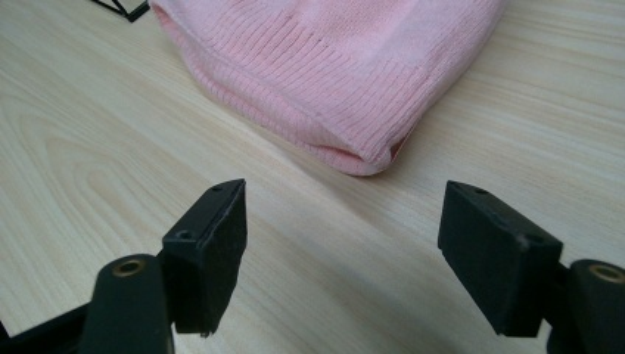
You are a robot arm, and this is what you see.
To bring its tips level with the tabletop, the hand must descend 25 millimeters.
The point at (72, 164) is 0 millimeters above the tabletop.
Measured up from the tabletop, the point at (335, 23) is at 20 millimeters.
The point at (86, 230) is 0 millimeters above the tabletop.
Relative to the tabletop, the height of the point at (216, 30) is 25 millimeters.
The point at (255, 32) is 23 millimeters above the tabletop.
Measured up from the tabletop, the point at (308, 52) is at 17 millimeters.
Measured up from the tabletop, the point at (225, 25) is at 25 millimeters.
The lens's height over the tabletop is 127 millimeters.
